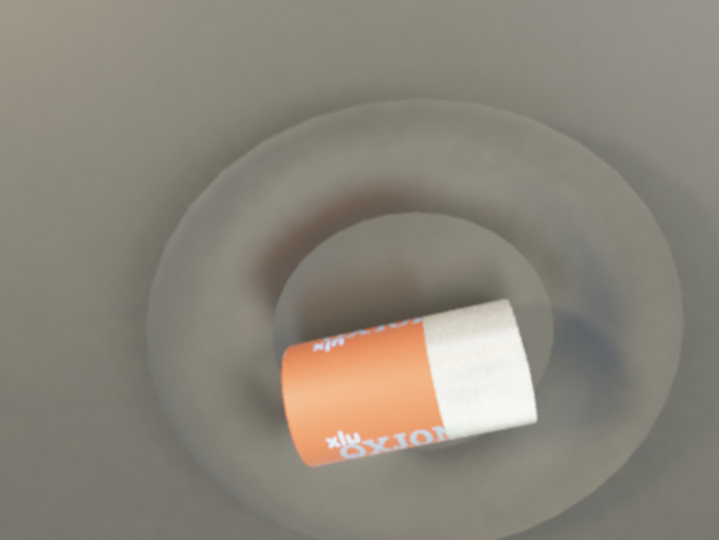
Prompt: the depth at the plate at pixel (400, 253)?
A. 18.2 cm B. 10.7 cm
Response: A.

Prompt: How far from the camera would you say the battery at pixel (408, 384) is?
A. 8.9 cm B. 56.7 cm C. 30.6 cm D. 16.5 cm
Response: D.

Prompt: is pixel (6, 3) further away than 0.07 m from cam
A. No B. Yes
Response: B.

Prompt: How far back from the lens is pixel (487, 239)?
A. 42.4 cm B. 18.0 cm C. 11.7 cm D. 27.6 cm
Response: B.

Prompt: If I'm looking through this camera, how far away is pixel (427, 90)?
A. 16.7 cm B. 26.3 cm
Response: A.

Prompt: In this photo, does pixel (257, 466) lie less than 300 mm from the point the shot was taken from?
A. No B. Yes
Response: B.

